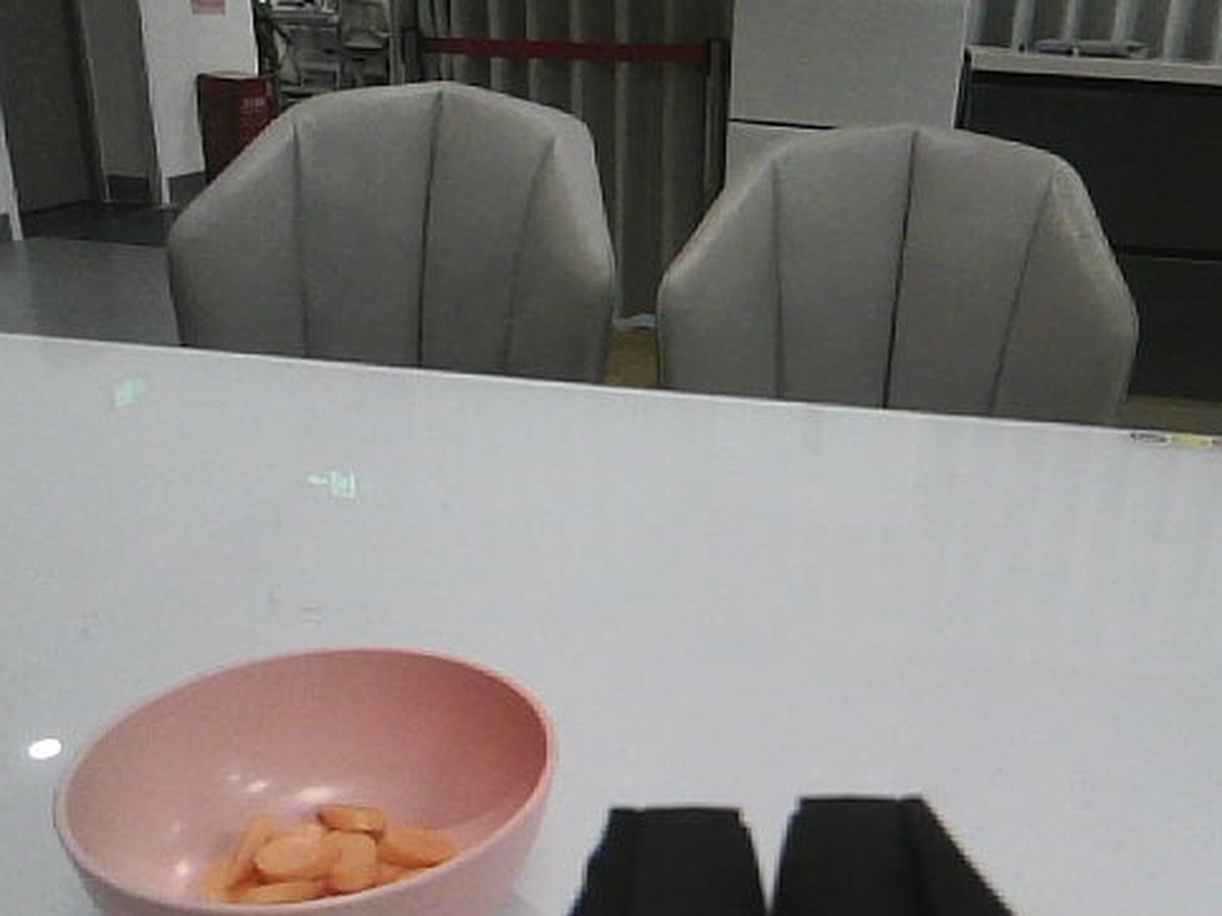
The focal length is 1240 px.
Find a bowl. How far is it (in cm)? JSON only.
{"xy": [428, 737], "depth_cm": 42.0}
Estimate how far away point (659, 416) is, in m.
0.866
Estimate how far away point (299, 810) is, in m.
0.407
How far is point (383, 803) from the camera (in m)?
0.417
